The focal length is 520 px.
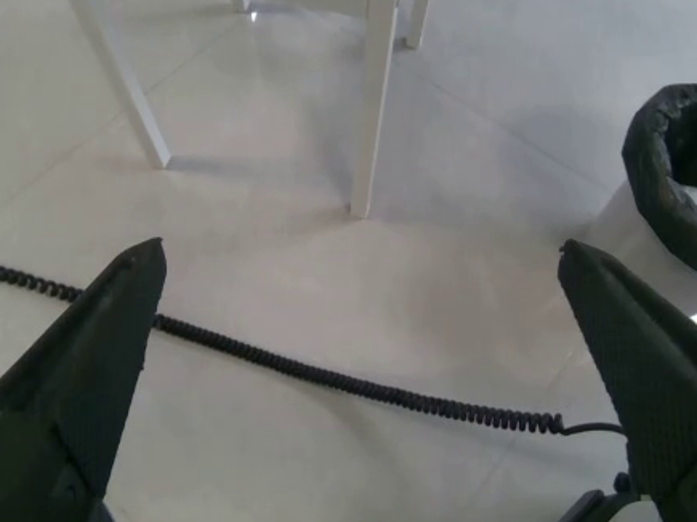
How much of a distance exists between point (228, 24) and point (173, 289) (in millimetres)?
581

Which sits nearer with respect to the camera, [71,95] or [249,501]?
[249,501]

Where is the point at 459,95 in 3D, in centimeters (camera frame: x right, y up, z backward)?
(20.3, 30.6, -97.9)

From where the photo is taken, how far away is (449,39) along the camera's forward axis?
1035 mm

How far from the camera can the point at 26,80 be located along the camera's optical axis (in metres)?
0.968

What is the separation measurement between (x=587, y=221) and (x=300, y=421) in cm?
55.6

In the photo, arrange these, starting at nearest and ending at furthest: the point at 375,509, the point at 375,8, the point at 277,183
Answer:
the point at 375,8, the point at 375,509, the point at 277,183

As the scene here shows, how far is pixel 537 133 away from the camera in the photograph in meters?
0.937

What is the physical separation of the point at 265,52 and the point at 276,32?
0.053m

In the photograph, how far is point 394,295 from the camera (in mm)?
827

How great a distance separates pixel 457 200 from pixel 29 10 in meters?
0.953

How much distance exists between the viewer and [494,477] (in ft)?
2.357

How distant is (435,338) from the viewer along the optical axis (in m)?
0.797

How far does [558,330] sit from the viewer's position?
31.31 inches

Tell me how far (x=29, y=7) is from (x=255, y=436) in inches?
39.10

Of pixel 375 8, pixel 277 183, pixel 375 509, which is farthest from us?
pixel 277 183

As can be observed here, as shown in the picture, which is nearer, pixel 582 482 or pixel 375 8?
pixel 375 8

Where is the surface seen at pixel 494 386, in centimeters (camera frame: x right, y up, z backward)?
(21.1, -18.3, -76.6)

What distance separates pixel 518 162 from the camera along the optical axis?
0.915 meters

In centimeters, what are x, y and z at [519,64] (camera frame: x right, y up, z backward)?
(32.0, 36.8, -100.0)

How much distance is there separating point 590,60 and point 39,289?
1.050 metres

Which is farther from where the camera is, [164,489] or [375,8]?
[164,489]

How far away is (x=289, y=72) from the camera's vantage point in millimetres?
1018
